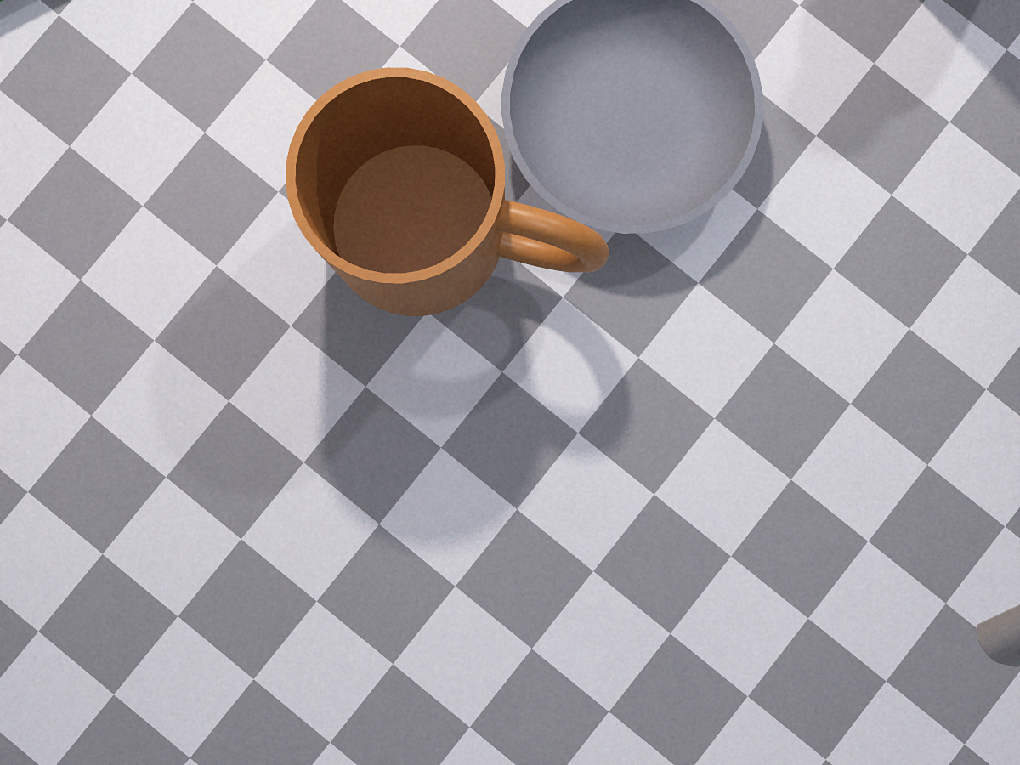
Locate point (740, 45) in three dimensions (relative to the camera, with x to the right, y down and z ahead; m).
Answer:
(0.082, -0.120, 0.379)

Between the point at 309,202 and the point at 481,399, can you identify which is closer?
the point at 309,202

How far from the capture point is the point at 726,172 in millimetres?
381

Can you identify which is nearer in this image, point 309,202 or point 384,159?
point 309,202

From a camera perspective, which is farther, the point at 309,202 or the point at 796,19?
the point at 796,19

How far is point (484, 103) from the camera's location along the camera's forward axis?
15.72 inches

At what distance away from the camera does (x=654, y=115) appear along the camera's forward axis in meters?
0.395

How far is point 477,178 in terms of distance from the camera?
0.393 m

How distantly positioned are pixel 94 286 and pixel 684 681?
0.852ft

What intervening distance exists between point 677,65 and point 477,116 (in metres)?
0.109

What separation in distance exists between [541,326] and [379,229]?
70 mm

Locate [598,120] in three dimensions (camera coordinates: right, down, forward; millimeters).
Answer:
(33, -97, 395)

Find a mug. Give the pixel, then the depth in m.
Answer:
(417,195), 0.393 m

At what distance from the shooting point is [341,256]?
391 millimetres

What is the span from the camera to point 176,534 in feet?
1.273

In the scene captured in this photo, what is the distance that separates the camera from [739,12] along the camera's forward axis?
0.402 metres

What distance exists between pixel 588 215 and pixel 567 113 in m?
0.045

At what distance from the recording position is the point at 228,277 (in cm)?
39.4
